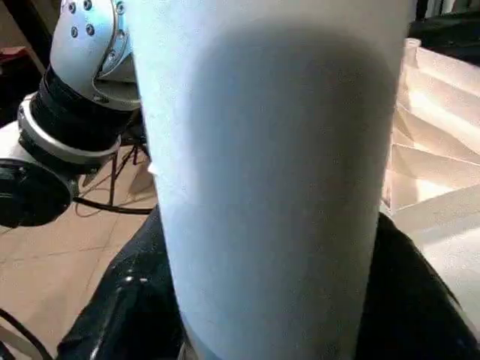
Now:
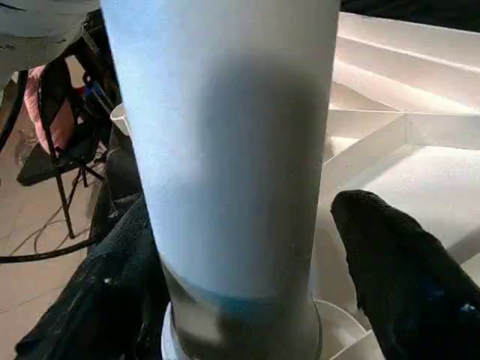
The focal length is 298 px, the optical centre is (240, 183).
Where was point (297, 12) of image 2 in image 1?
out of view
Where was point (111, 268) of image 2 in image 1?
on the gripper
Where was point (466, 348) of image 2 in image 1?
out of view
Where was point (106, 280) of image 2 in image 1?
on the gripper
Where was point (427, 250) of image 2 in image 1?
on the gripper
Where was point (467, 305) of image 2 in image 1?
out of view
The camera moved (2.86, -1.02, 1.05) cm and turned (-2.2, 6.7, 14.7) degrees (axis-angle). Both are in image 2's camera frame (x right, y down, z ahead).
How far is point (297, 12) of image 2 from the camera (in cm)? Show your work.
In image 1: out of view, so can't triangulate
Depth by eye: about 4.6 cm
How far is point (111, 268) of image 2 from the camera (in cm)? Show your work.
In image 1: it moves with the camera, so can't triangulate
Depth by eye: about 6.6 cm
